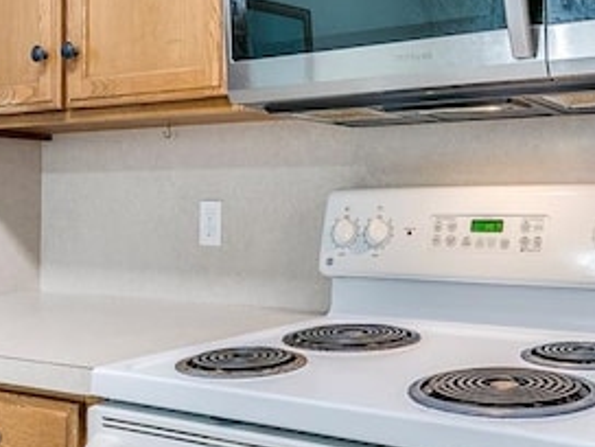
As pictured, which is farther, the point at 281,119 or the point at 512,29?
the point at 281,119

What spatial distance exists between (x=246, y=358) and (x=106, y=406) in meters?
0.20

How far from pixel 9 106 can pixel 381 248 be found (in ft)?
2.87

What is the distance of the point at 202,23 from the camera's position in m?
1.65

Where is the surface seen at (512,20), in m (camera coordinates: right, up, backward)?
(0.30, 0.28, -1.18)

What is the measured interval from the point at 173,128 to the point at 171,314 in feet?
1.48

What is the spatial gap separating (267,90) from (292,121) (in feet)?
1.23

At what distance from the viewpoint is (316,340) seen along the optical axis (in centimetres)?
148

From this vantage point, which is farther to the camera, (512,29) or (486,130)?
(486,130)

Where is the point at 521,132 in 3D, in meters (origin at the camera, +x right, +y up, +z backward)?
(0.41, 0.17, -1.59)

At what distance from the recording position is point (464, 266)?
61.0 inches

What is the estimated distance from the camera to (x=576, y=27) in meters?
1.16

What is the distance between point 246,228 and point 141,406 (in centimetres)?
72

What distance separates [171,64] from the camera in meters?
1.70

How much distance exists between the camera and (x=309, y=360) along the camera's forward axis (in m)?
1.35

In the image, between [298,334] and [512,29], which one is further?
[298,334]

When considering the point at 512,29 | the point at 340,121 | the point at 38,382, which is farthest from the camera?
the point at 340,121

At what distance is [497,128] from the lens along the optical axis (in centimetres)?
161

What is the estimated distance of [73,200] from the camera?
2.32 metres

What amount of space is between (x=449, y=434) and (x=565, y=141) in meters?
0.73

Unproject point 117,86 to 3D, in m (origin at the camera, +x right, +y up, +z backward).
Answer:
(-0.35, 0.27, -1.78)

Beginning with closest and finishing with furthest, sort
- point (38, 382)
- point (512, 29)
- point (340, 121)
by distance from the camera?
point (512, 29) < point (38, 382) < point (340, 121)

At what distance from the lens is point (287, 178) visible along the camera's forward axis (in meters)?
1.91
